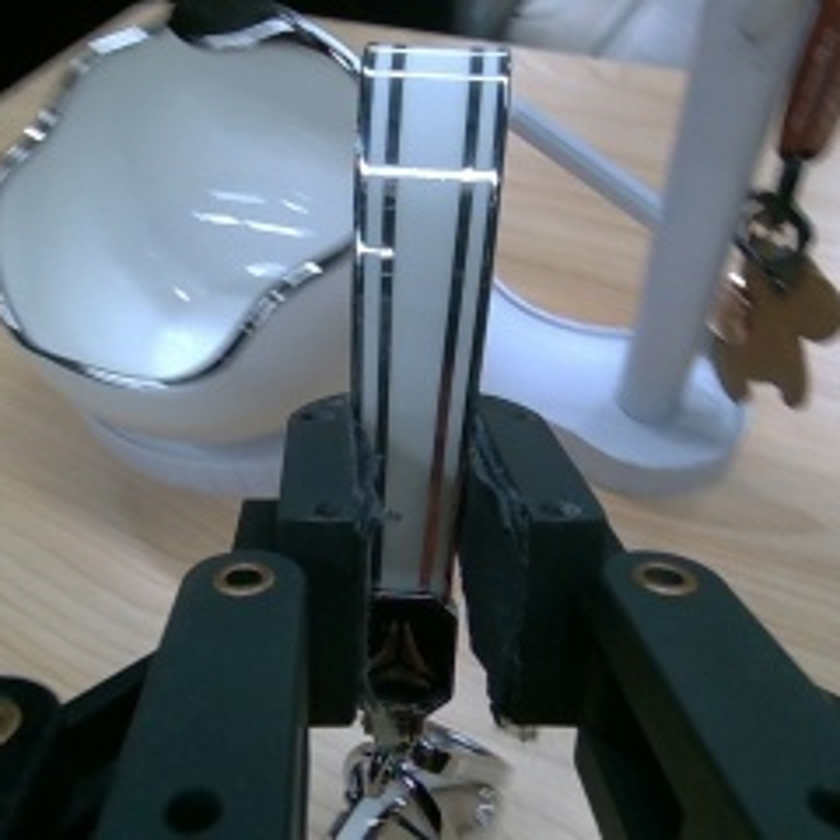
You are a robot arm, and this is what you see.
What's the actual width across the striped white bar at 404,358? 1.5 cm or so.
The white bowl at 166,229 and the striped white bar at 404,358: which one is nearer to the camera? The striped white bar is closer to the camera.
